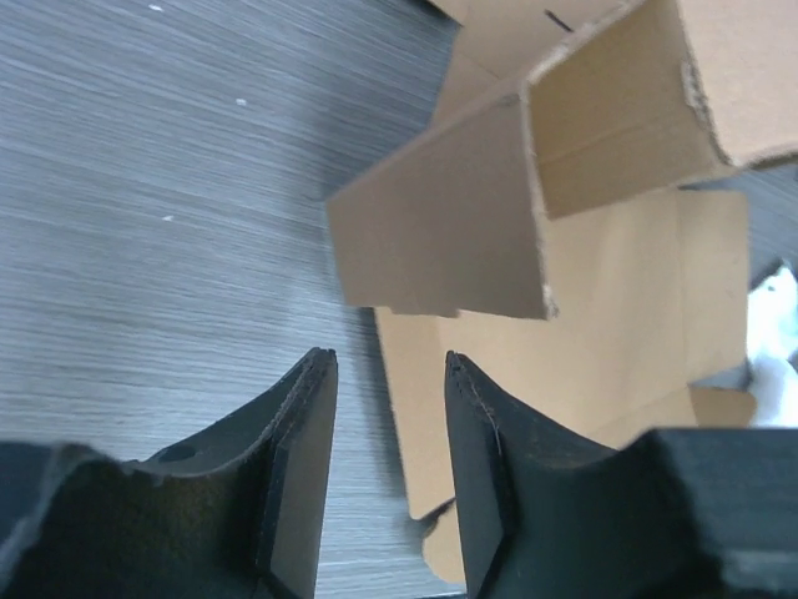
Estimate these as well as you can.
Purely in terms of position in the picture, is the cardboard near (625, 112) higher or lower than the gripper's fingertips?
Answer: Higher.
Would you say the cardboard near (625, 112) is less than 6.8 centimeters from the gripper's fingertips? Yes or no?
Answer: No.
